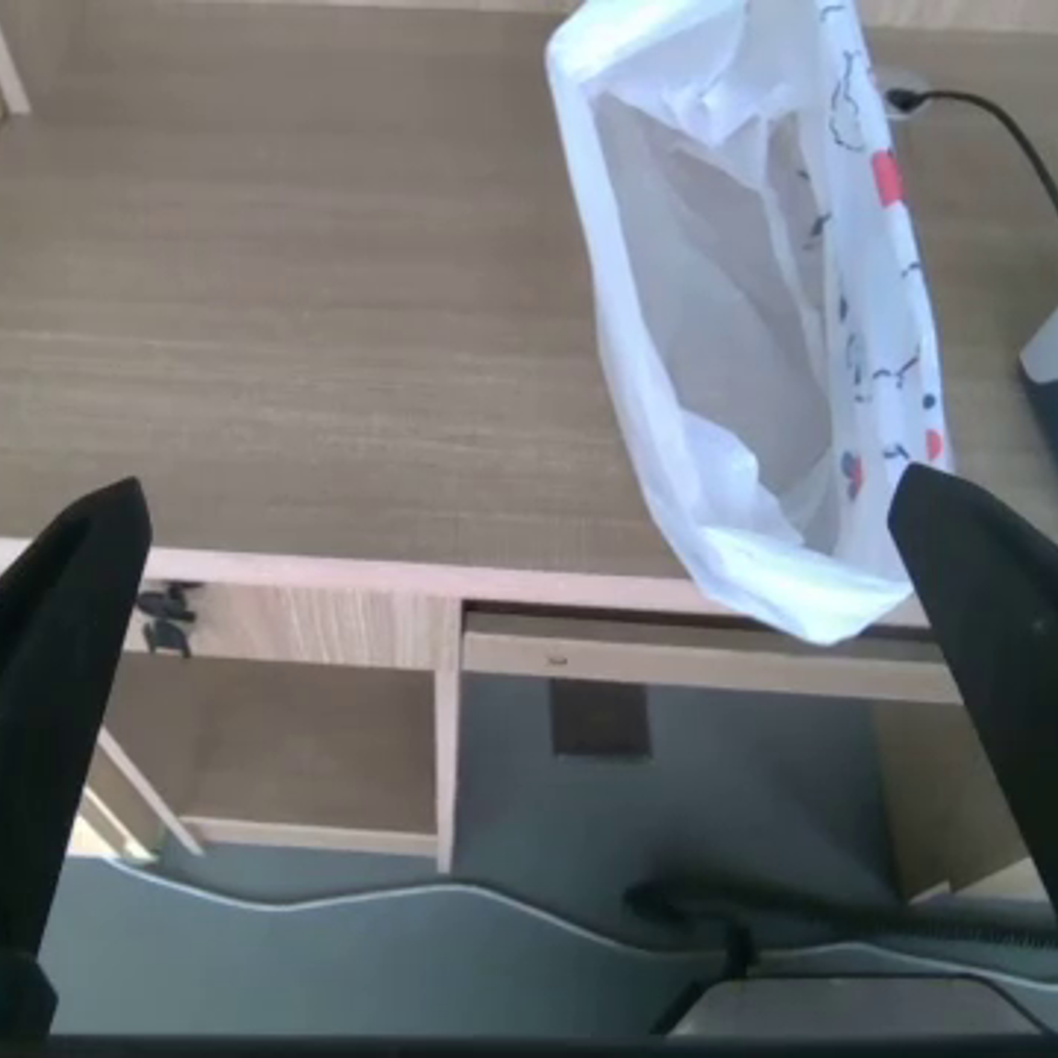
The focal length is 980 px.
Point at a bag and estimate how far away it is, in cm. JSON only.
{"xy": [762, 295], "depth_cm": 51.5}
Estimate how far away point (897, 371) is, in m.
0.399
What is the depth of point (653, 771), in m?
1.132
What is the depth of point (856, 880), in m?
1.061
